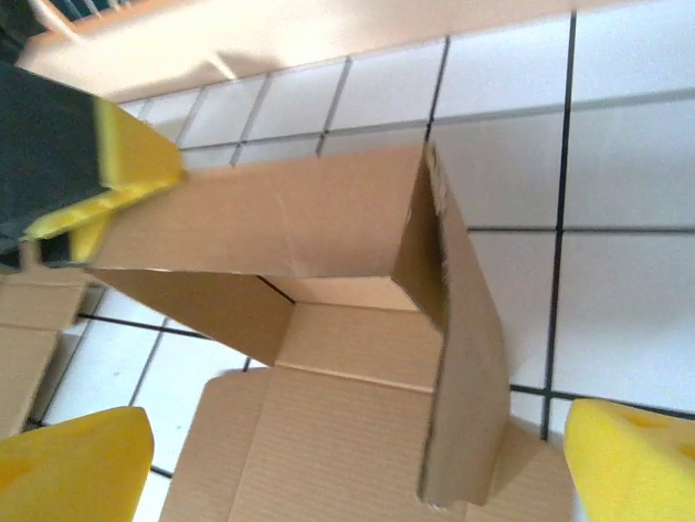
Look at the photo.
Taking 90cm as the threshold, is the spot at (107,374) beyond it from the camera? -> No.
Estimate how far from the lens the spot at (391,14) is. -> About 38.5cm.
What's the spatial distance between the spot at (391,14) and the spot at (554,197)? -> About 22.6cm.
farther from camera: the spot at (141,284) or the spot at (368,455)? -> The spot at (368,455).
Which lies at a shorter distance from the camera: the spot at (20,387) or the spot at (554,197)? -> The spot at (554,197).
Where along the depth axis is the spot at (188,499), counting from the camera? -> About 28.6cm.
